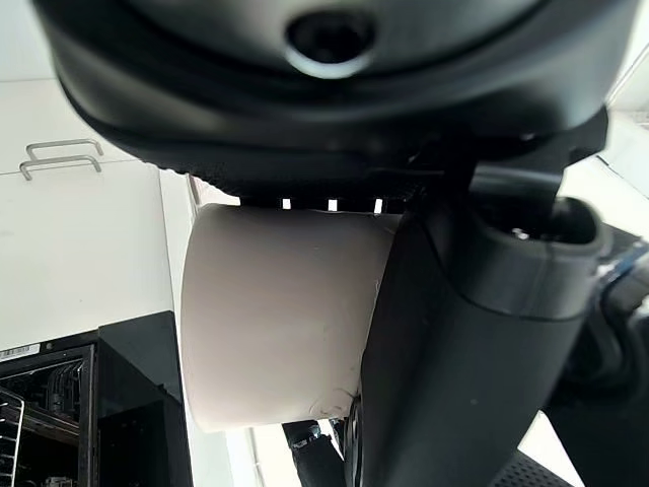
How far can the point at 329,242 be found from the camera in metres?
0.090

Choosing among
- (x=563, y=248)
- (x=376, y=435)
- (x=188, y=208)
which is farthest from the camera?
(x=188, y=208)

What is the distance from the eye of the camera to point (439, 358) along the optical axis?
6.2 centimetres

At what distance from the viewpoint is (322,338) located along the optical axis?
0.087 m

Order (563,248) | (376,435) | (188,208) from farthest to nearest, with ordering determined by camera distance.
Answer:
1. (188,208)
2. (376,435)
3. (563,248)

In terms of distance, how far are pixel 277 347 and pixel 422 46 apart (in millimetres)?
75

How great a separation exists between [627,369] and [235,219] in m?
0.118

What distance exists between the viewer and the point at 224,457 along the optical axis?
376 mm

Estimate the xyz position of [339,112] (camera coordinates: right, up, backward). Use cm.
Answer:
(0.0, 2.5, -5.4)

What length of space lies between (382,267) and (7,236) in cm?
74.6

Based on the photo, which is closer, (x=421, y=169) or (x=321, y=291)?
(x=421, y=169)

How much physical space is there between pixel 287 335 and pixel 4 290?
65.5 cm

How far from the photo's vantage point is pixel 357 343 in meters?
0.088

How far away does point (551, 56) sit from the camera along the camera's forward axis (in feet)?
0.153

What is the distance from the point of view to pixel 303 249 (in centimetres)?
9.0

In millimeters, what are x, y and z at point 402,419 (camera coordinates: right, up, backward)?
(14, -36, -69)

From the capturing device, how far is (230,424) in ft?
0.295

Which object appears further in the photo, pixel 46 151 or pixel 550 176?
pixel 46 151

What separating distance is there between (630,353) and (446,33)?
0.096 meters

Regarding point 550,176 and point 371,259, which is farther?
point 371,259

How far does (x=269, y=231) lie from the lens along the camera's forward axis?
0.296 ft

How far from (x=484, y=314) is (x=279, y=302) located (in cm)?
5.2

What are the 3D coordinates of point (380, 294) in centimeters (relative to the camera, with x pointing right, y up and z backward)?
(1.1, -1.1, -8.3)
